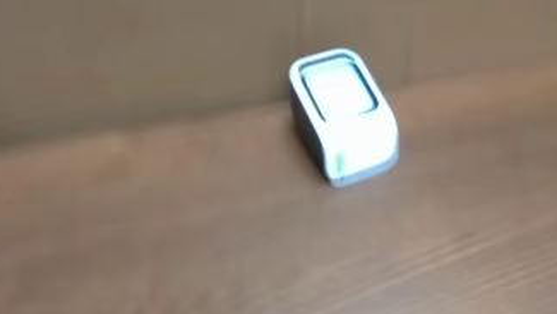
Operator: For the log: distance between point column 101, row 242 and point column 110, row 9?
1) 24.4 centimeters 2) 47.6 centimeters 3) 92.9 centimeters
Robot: 1
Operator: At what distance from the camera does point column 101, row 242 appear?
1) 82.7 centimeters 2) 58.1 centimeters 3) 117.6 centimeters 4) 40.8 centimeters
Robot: 2
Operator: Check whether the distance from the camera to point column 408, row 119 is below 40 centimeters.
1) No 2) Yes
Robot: 1
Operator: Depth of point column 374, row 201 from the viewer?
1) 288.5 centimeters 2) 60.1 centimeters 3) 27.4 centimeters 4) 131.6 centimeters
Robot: 2
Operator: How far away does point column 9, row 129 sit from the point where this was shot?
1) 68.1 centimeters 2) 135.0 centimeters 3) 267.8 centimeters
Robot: 1
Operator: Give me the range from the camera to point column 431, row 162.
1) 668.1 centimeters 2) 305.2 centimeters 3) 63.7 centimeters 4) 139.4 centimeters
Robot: 3
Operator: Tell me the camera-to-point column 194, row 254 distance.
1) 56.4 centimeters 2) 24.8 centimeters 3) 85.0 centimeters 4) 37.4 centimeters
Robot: 1
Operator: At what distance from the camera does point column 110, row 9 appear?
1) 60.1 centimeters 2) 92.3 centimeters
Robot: 1
